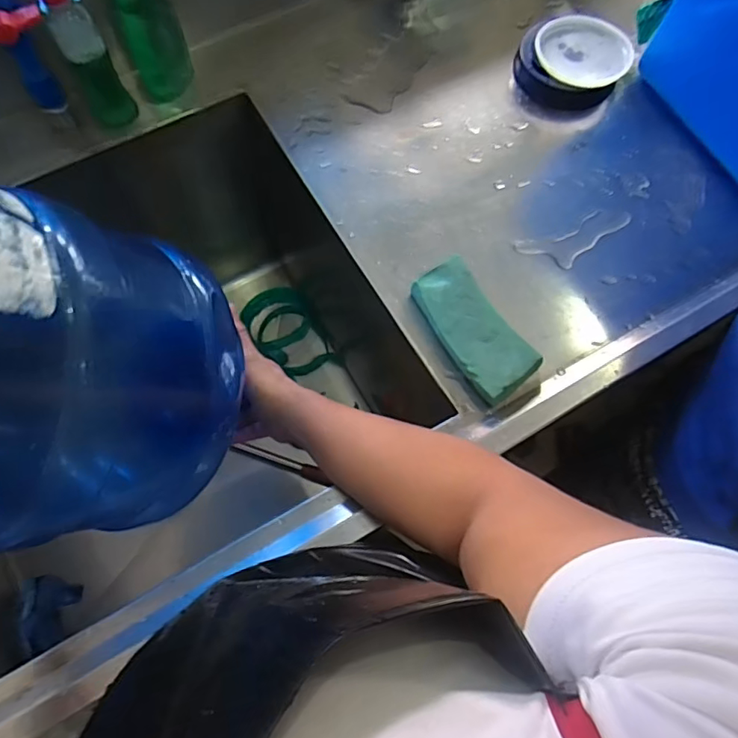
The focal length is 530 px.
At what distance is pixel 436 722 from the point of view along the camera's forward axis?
16.6 cm

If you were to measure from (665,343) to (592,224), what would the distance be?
5.96 inches

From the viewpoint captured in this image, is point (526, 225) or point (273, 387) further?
point (526, 225)

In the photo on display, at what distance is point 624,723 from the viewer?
0.498 feet

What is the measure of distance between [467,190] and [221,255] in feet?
1.863

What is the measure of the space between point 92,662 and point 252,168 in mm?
763

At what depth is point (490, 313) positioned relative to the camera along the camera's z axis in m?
0.523

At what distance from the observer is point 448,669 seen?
18.1 centimetres

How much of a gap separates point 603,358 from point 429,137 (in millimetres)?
315

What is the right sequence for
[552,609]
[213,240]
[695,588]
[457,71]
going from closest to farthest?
[695,588], [552,609], [457,71], [213,240]

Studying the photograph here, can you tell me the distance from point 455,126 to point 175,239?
57.1 cm

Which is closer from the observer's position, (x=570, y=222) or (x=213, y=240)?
(x=570, y=222)

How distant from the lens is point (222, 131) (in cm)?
88.0

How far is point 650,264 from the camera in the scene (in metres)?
0.576

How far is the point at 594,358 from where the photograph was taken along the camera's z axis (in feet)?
1.737

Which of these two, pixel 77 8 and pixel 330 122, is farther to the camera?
pixel 330 122

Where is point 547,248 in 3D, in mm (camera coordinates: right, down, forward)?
(189, -128, 575)

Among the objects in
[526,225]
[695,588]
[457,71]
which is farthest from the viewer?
[457,71]

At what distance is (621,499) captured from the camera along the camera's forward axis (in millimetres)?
587

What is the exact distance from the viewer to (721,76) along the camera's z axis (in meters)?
0.531

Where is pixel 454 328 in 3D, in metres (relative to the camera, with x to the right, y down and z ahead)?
(0.082, -0.039, 0.516)

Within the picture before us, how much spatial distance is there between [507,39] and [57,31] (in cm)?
53.4

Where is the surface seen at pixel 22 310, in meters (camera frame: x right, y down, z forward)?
(-0.188, -0.032, 0.285)
